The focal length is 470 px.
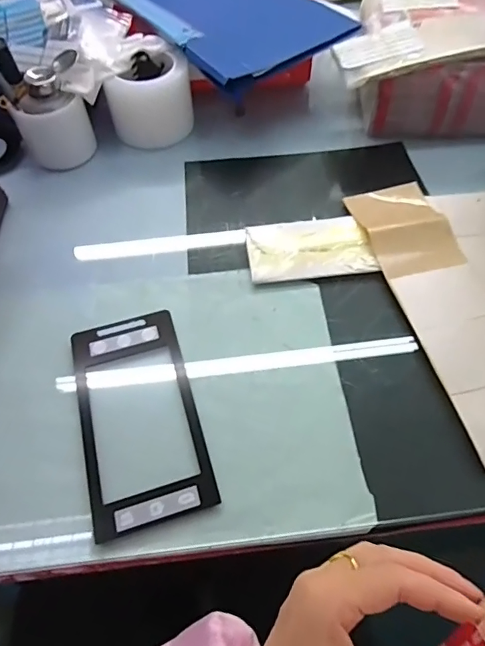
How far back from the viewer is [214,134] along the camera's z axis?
0.686 metres

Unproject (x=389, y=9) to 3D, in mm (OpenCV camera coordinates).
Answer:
(206, -441, 647)

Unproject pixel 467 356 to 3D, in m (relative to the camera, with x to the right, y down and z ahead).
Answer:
(0.210, 0.031, 0.439)

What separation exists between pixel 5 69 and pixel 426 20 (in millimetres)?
531

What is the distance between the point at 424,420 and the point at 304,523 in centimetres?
13.8

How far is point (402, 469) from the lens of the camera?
1.294ft

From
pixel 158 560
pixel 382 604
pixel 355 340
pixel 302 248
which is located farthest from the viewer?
pixel 302 248

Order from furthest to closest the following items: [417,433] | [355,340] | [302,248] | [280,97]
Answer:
[280,97], [302,248], [355,340], [417,433]

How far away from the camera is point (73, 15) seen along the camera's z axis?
1.983ft

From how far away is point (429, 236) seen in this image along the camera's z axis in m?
0.513

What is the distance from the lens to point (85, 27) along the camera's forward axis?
60.0cm

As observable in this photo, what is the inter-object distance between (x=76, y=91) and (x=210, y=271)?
29.6 centimetres

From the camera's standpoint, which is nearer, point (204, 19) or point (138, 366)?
point (138, 366)

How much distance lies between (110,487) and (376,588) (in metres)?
0.230

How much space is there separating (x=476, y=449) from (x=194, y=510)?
0.238 m

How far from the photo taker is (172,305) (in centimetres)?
48.5

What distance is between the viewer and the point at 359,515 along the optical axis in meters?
0.376

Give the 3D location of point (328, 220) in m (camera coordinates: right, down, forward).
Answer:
(0.100, -0.119, 0.542)

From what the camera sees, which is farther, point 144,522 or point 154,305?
point 154,305

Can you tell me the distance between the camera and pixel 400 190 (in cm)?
57.6

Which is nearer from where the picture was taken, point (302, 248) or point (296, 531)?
point (296, 531)

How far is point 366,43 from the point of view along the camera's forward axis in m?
0.595

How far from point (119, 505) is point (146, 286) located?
222 mm
